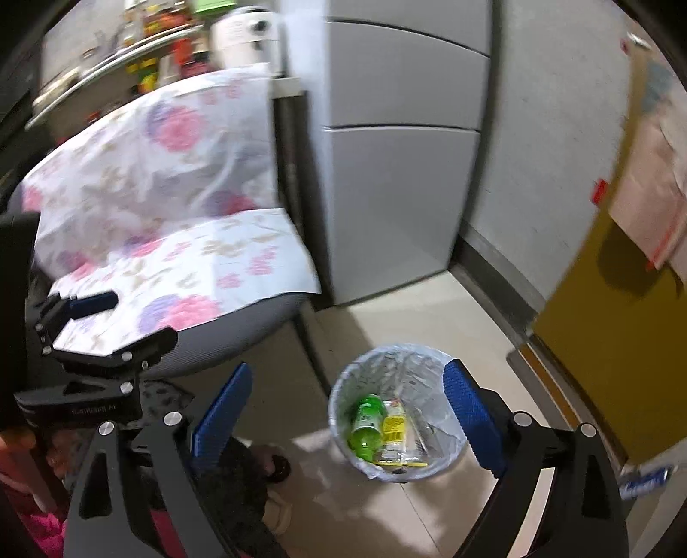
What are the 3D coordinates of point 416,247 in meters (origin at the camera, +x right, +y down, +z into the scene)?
(0.247, -0.158, 0.890)

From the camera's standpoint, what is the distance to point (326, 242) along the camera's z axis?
75.5 cm

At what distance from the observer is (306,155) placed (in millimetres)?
676

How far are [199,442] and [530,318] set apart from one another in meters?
1.020

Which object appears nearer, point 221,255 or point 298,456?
point 221,255

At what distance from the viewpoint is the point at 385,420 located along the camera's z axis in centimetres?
52.4

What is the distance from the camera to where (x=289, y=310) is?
13.76 inches

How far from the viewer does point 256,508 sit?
363mm

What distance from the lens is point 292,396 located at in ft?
2.354

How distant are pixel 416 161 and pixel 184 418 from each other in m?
0.740

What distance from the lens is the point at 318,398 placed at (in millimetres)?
716

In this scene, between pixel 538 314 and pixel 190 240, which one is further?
pixel 538 314

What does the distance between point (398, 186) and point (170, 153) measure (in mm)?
586

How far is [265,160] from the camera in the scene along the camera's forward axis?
511 millimetres

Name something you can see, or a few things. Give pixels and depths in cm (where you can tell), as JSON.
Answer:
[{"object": "yellow wrapper", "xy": [394, 429], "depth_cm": 49.4}, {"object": "green bottle", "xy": [366, 423], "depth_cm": 48.2}, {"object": "small trash bin", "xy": [389, 369], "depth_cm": 55.0}, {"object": "white fridge", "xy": [399, 172], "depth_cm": 64.6}, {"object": "yellow door", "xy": [614, 344]}]

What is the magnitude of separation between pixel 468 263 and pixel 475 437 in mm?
1081

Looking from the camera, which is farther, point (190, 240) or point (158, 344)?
point (190, 240)

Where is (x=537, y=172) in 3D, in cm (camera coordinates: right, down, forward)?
(58.4, -36.7, 58.7)
